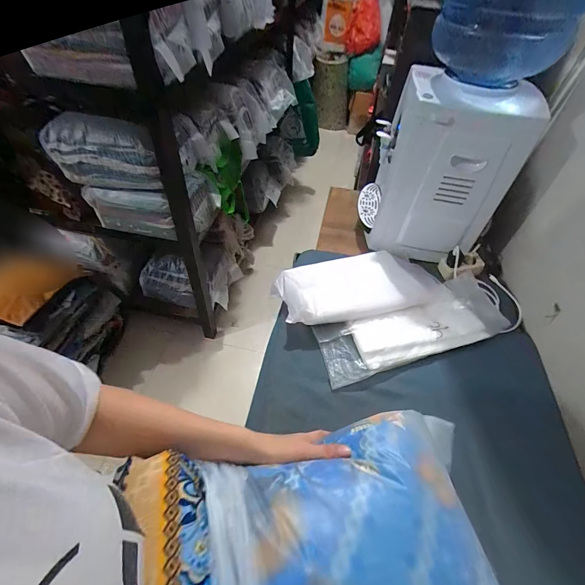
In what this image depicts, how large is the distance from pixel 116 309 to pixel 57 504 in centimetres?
148.8

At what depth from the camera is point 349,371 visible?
0.661 meters

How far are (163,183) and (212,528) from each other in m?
0.915

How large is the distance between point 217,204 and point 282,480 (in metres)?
1.013

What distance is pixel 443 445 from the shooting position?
0.521 m

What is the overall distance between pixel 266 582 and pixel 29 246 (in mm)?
1506

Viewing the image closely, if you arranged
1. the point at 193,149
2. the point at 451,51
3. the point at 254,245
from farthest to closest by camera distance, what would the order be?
the point at 254,245 → the point at 193,149 → the point at 451,51

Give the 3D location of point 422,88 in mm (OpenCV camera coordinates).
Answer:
(288, -452, 704)

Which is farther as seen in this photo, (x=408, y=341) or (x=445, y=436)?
(x=408, y=341)

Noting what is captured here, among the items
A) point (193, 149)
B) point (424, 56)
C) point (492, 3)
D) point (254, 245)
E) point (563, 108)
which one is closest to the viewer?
point (492, 3)

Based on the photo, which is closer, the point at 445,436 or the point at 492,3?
the point at 445,436

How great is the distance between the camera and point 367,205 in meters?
1.049

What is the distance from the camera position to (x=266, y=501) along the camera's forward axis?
13.38 inches

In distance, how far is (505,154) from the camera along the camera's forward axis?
0.708 meters

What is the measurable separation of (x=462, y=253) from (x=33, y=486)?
3.219ft

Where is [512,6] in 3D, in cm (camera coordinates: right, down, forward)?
(42.4, -55.1, 61.1)

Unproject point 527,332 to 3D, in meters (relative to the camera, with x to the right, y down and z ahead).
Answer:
(0.562, 0.097, 0.760)

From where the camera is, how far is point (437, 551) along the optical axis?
1.079 feet

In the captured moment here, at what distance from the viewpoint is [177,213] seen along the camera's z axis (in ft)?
3.467

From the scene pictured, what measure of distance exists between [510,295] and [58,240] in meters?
1.617

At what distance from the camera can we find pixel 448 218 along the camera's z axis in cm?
84.8

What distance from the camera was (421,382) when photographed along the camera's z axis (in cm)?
66.6
